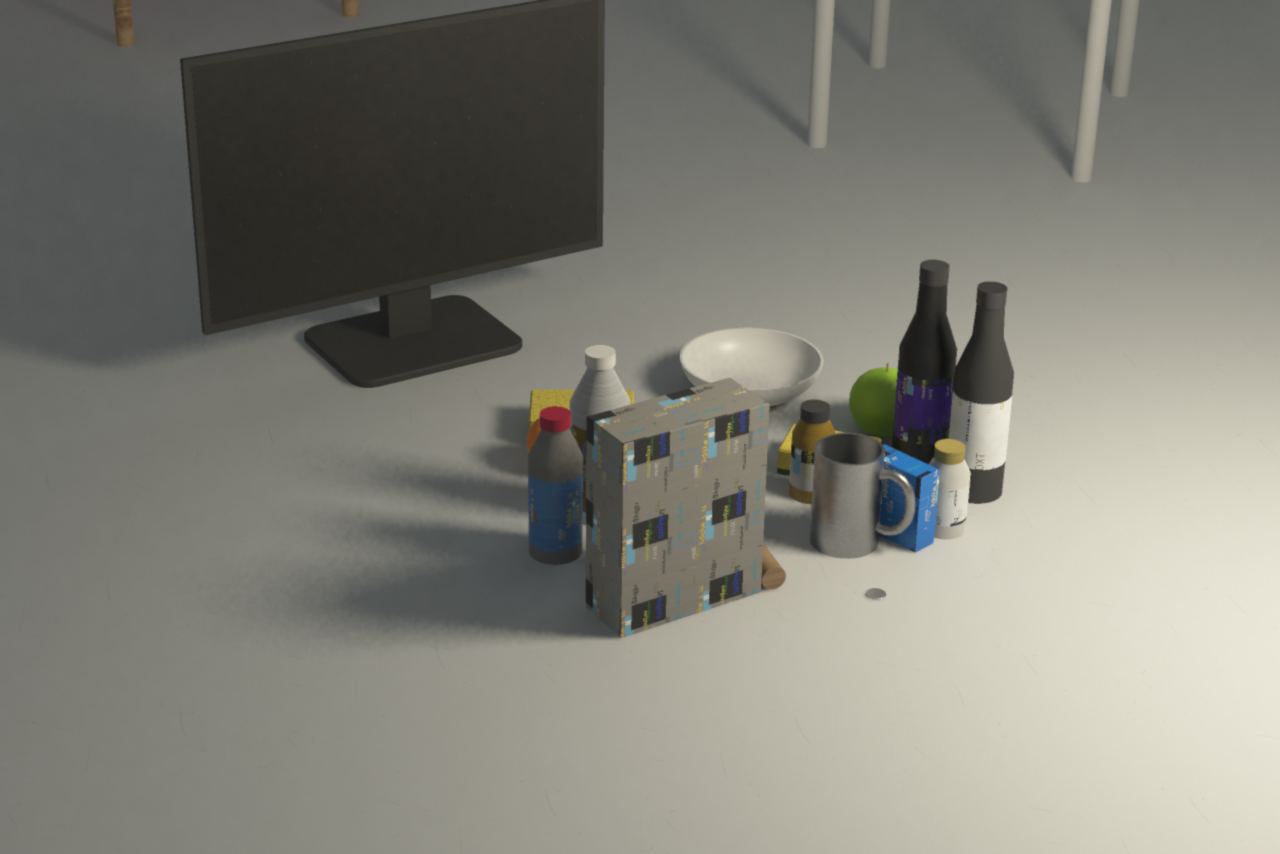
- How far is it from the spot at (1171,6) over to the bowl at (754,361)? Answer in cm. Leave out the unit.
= 164
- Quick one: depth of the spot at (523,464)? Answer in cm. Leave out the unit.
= 242
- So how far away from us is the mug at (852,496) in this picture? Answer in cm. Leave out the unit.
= 223
